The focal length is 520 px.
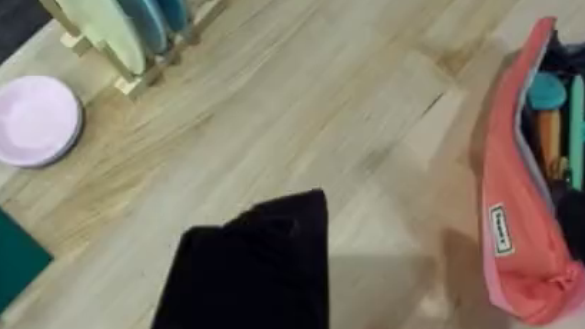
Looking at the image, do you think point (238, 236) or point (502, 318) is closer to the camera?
point (238, 236)

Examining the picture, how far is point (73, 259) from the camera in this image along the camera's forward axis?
42.5 centimetres

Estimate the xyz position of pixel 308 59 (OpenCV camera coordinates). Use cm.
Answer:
(1.4, -9.3, 46.1)

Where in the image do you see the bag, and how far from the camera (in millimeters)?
[522,241], 344 millimeters

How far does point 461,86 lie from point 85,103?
1.071 feet

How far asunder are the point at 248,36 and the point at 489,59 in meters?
0.216

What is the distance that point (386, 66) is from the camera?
454 mm

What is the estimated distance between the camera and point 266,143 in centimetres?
44.1

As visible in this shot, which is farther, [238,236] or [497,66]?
[497,66]

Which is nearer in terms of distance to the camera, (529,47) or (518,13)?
(529,47)

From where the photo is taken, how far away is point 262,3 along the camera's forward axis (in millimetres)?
481

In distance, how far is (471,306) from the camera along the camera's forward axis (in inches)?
15.42

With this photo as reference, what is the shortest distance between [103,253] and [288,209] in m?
0.292

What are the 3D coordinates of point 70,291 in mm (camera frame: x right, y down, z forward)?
(-172, 99, 418)

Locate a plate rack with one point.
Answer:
[148,75]

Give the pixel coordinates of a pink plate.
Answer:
[33, 119]

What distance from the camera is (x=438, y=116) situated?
43.8 cm

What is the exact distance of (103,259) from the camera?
1.387 ft

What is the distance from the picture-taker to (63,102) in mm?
451

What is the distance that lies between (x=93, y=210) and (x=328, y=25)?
0.256m
